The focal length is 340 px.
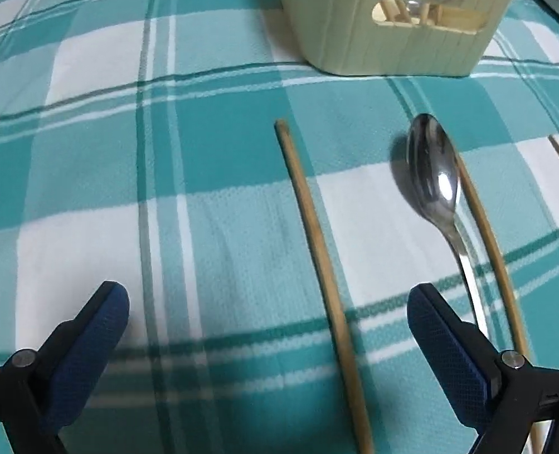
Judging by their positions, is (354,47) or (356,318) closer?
(356,318)

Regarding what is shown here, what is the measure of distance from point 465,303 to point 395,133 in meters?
0.11

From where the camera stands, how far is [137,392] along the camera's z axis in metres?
0.14

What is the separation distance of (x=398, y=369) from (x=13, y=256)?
0.21m

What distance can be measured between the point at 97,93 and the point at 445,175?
8.98 inches

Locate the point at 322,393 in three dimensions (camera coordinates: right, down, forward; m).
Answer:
(0.020, 0.075, 0.142)

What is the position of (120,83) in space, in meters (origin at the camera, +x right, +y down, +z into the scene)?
(-0.111, -0.097, 0.206)

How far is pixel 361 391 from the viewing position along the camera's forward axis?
0.14 m

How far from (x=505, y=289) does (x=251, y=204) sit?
152mm

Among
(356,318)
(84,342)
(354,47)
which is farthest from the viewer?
(354,47)

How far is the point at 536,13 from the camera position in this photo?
331 millimetres

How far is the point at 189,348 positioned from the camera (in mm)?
145

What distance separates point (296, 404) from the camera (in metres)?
0.14

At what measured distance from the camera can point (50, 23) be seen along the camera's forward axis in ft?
0.77

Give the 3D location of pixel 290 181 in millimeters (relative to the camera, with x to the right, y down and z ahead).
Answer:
(6, -24, 184)

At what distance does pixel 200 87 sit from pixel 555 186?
0.897 ft

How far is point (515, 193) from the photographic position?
0.19 m

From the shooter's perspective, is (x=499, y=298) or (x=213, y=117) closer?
(x=499, y=298)

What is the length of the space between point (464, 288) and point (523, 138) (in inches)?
5.79

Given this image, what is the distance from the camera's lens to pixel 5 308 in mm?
139

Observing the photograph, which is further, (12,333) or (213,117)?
(213,117)

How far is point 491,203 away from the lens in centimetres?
18.9

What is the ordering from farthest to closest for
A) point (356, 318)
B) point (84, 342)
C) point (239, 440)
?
point (356, 318) > point (239, 440) > point (84, 342)
